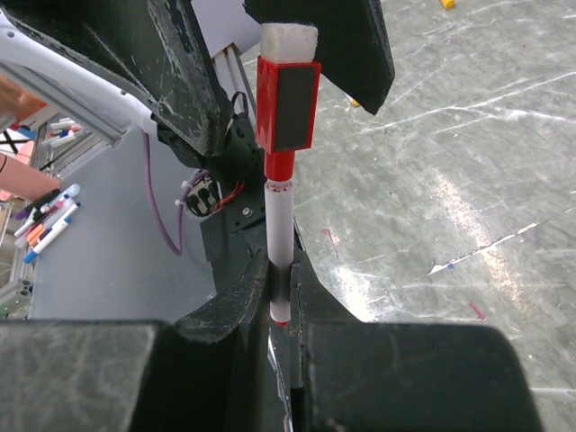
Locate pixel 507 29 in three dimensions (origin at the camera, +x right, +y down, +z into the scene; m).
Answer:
(0.247, -0.216, 0.407)

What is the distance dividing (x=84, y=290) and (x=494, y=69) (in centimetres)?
64.8

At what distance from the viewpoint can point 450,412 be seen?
0.028 m

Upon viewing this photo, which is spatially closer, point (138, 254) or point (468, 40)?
point (468, 40)

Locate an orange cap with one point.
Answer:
(447, 4)

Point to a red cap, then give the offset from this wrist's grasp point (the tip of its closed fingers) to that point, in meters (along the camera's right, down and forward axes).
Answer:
[288,103], offset (0.004, -0.046, -0.061)

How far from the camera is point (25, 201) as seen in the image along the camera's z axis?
2.414 feet

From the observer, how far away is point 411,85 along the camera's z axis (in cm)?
43.6

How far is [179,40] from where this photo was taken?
0.216 ft

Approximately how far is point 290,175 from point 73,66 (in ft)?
1.200

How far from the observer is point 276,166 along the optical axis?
4.00 inches

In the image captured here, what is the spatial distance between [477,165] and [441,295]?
5.47 inches

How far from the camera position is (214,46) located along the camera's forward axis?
0.661 metres

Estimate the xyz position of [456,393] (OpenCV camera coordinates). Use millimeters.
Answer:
(14, 15, 30)

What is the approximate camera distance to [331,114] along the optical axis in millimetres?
477

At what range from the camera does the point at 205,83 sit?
0.069m

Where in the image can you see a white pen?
[279, 225]

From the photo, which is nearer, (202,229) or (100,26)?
(100,26)

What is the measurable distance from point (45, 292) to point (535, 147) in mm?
744

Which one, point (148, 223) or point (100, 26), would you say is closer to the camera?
point (100, 26)
